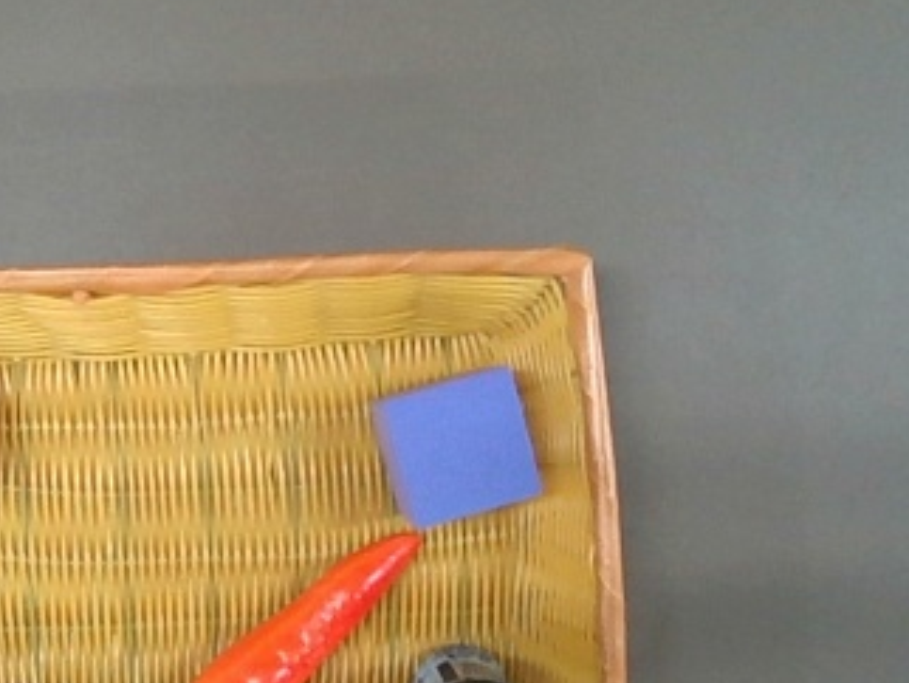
If an opening were sized for the basket at pixel (190, 461) but the purple cube at pixel (458, 455) needed to pass through, would it be too narrow or too wide? Too wide
Which side should I shove the basket at pixel (190, 461) from, right or left, so it slides out of the frame across the more distant side edge? Left
Suppose the purple cube at pixel (458, 455) exactly fills one box and the basket at pixel (190, 461) exactly fills another. Which box holds the basket at pixel (190, 461), the smaller box or the bigger box? The bigger box
